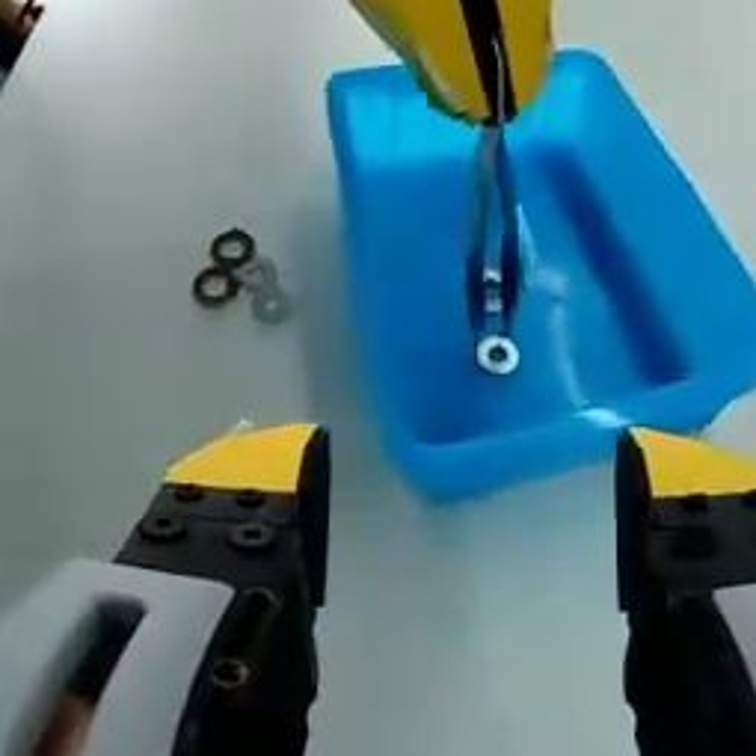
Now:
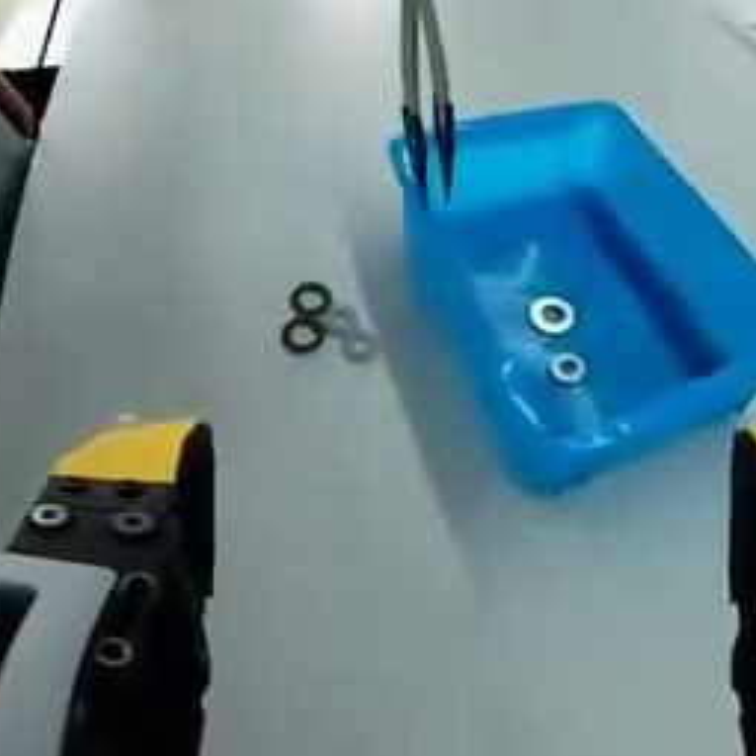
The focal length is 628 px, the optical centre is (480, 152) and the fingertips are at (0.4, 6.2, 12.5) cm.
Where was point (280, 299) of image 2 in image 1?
[201, 245]
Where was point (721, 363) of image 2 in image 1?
[686, 372]
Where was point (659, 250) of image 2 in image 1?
[634, 232]
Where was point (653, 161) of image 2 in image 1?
[637, 127]
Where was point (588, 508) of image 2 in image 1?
[495, 523]
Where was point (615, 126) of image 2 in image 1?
[597, 81]
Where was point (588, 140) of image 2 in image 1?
[568, 95]
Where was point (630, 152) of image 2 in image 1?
[612, 114]
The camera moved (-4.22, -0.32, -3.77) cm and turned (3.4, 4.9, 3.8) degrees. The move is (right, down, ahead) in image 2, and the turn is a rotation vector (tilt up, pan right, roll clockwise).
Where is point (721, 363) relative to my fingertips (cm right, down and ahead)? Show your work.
In image 1: (686, 372)
Lens distortion: too large to triangulate
Depth ~ 25.0 cm
Right of the camera ~ 10.6 cm
Down from the camera ~ 9.3 cm
Offset = (right, down, depth) - fingertips = (10.6, 9.3, 25.0) - (0.4, 6.2, 12.5) = (10.2, 3.1, 12.5) cm
Would the fingertips close on that exact spot? no
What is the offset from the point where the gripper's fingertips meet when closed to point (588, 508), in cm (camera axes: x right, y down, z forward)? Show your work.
In image 1: (495, 523)
Lens distortion: too large to triangulate
Depth ~ 20.3 cm
Right of the camera ~ 4.0 cm
Down from the camera ~ 13.2 cm
Offset = (right, down, depth) - fingertips = (4.0, 13.2, 20.3) - (0.4, 6.2, 12.5) = (3.6, 7.0, 7.8) cm
Would the fingertips close on that exact spot? no
